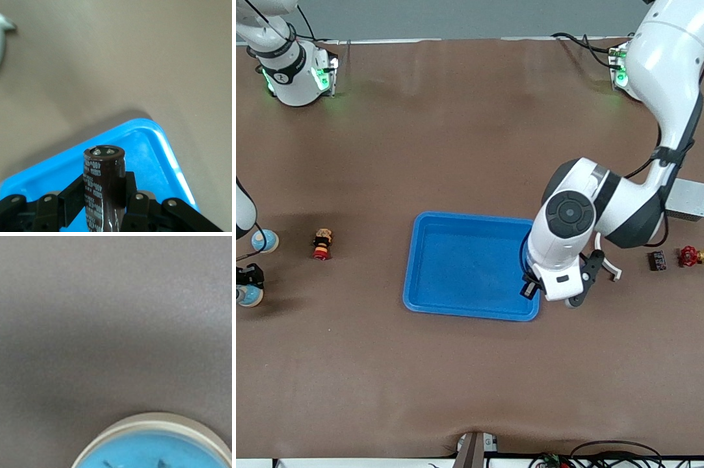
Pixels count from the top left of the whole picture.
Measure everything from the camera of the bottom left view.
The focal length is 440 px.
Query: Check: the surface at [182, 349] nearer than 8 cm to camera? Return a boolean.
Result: false
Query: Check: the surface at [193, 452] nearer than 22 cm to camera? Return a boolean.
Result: true
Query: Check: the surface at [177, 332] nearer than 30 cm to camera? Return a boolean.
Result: true
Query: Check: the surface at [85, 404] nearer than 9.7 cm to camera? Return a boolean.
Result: false
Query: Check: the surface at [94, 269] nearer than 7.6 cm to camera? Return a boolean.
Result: false
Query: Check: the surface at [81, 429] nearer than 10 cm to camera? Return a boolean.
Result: false
